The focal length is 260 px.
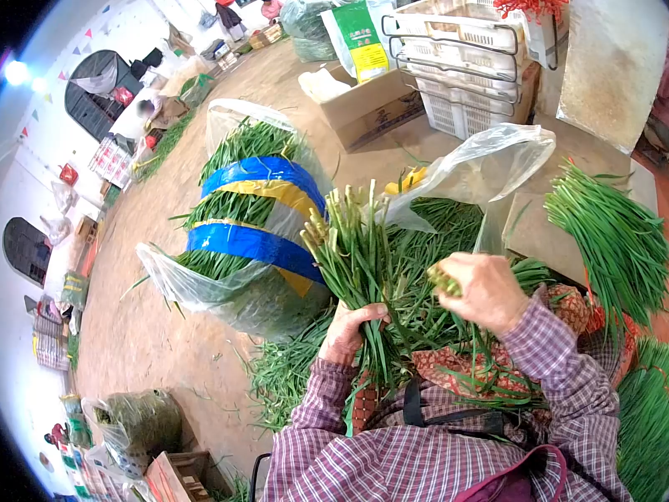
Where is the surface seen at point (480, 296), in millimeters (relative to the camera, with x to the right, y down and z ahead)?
(150, 47, 232)

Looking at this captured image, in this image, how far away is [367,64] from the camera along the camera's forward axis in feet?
3.17

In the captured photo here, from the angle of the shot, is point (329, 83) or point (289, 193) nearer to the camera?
point (289, 193)

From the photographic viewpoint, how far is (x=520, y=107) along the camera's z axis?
2.254 feet

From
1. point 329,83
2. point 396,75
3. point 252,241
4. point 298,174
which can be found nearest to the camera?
point 252,241

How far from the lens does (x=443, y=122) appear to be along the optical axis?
0.96 metres

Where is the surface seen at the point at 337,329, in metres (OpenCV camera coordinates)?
(0.003, 0.113, 0.362)

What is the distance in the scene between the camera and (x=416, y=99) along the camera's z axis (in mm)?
1047

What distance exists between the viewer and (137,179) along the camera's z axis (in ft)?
9.18

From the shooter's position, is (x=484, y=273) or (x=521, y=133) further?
(x=521, y=133)

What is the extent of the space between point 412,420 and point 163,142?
13.173 feet

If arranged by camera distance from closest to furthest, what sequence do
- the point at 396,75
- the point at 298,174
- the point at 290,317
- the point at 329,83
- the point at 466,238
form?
the point at 298,174, the point at 290,317, the point at 466,238, the point at 396,75, the point at 329,83

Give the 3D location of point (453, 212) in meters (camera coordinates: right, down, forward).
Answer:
(0.407, -0.134, 0.814)

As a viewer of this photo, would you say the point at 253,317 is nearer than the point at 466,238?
Yes

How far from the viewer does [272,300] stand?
57.5cm

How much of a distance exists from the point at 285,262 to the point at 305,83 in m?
0.88

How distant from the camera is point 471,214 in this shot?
82.5cm

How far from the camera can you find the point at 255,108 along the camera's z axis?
1.779 ft

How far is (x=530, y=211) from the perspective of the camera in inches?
15.48

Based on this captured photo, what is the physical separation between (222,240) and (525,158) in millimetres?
655

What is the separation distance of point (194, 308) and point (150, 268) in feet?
0.66

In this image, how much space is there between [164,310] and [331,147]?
1.44 metres

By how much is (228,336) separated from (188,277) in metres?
0.73
